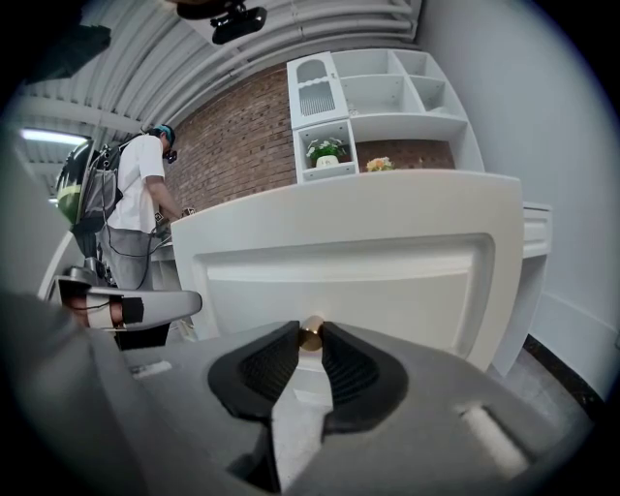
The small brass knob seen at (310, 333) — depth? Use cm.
9.9 cm.
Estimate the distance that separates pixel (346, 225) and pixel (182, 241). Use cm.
17.9 cm.
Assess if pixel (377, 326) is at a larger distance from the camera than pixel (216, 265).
Nope.
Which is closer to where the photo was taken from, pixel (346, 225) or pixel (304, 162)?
Pixel (346, 225).
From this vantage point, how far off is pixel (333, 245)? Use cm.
10.5 cm.
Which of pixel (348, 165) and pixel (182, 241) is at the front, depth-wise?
Pixel (182, 241).
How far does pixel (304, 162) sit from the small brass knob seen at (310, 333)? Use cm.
80.2 cm.
